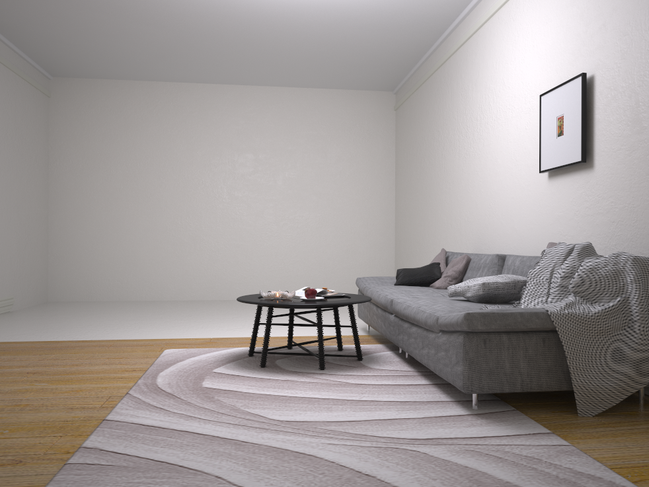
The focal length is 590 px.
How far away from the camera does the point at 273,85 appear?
28.9 feet

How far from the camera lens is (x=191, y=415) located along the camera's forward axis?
9.01 ft

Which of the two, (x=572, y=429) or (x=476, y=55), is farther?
(x=476, y=55)

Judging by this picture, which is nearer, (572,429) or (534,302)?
(572,429)

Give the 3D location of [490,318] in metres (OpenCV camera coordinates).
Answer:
(0.78, 0.35, 2.73)

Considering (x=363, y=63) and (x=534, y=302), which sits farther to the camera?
(x=363, y=63)

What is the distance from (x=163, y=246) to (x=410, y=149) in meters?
3.85

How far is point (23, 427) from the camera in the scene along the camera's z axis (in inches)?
103

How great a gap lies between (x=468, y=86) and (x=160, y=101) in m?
4.78

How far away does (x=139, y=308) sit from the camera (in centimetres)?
763

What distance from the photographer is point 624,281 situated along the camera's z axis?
2.85 meters

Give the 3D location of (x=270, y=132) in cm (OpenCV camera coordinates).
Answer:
(-81, -167, 885)

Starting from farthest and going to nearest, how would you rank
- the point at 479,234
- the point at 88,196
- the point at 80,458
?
the point at 88,196 > the point at 479,234 > the point at 80,458

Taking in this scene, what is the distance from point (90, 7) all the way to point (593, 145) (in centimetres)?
501

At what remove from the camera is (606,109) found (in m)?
3.55

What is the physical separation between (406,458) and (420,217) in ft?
18.6

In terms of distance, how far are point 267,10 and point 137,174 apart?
12.0 feet

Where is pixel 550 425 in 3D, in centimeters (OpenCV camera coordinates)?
(102, 82, 260)

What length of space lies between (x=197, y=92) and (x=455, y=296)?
620cm

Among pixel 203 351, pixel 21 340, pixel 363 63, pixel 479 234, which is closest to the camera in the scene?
pixel 203 351

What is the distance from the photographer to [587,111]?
12.3ft

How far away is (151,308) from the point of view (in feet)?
24.8

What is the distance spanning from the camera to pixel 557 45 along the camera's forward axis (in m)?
4.14
